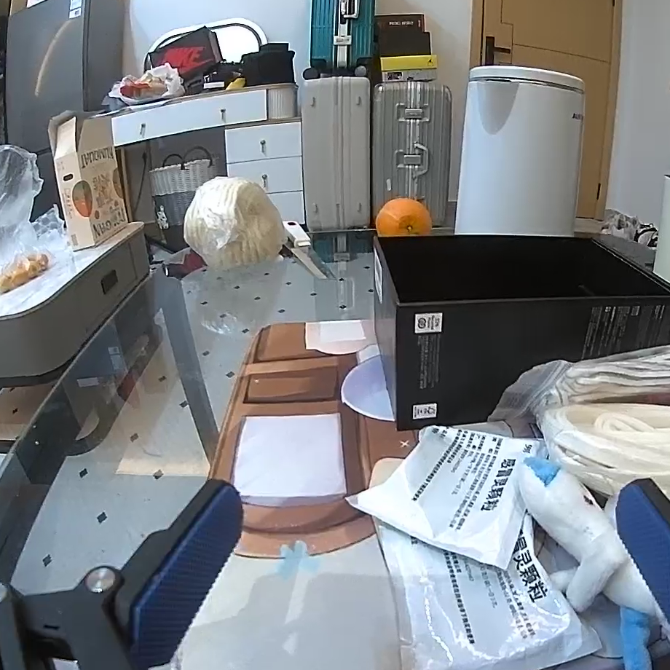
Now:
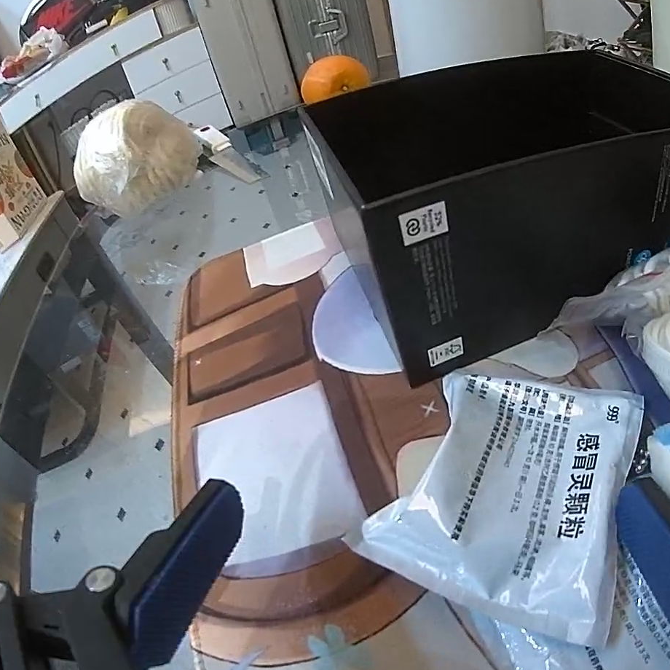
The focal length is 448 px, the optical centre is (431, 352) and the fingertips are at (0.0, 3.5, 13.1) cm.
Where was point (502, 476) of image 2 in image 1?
[449, 476]
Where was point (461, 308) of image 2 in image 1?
[439, 382]
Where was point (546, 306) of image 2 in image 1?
[497, 399]
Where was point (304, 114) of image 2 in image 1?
[376, 241]
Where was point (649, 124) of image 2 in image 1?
[605, 292]
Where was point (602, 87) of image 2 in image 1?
[591, 268]
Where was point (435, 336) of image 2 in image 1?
[420, 397]
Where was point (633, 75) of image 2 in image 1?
[613, 261]
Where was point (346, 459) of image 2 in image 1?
[342, 458]
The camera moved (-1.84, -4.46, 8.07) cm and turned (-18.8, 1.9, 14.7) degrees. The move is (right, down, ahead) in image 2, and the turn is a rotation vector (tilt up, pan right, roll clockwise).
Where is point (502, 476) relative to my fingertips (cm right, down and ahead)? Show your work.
In image 1: (449, 476)
Lens distortion: small
Without the rotation = (449, 476) rotated by (18.8, -1.9, -14.7) degrees = (445, 321)
Parallax in y = 321 − 476 = -155 px
Pixels from centre = 321 − 352 = -31 px
Depth = (focal length × move down − pixels from centre × move ahead) ÷ parallax = (448 × (-4.46) − (-31) × 8.07) ÷ (-155) = (-1998.08 − (-250.17)) ÷ (-155) = -1747.91 ÷ (-155) = 11.3 cm
Right of the camera = (x − centre x) × depth ÷ focal length = (502 − 431) × 11.3 ÷ 448 = 1.8 cm
Down from the camera = (y − centre y) × depth ÷ focal length = (476 − 352) × 11.3 ÷ 448 = 3.1 cm
Offset = (right, down, depth) − fingertips = (1.8, 3.1, 11.3) − (0.0, 3.5, 13.1) = (1.8, -0.4, -1.8) cm
Would the fingertips close on that exact spot? yes
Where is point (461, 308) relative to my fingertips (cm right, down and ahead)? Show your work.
In image 1: (439, 382)
Lens distortion: small
Without the rotation = (439, 382) rotated by (18.8, -1.9, -14.7) degrees = (412, 233)
Parallax in y = 233 − 308 = -75 px
Pixels from centre = 233 − 352 = -119 px
Depth = (focal length × move down − pixels from centre × move ahead) ÷ parallax = (448 × (-4.46) − (-119) × 8.07) ÷ (-75) = (-1998.08 − (-960.33)) ÷ (-75) = -1037.75 ÷ (-75) = 13.8 cm
Right of the camera = (x − centre x) × depth ÷ focal length = (461 − 431) × 13.8 ÷ 448 = 0.9 cm
Down from the camera = (y − centre y) × depth ÷ focal length = (308 − 352) × 13.8 ÷ 448 = -1.4 cm
Offset = (right, down, depth) − fingertips = (0.9, -1.4, 13.8) − (0.0, 3.5, 13.1) = (0.9, -4.9, 0.7) cm
Would the fingertips close on that exact spot? no
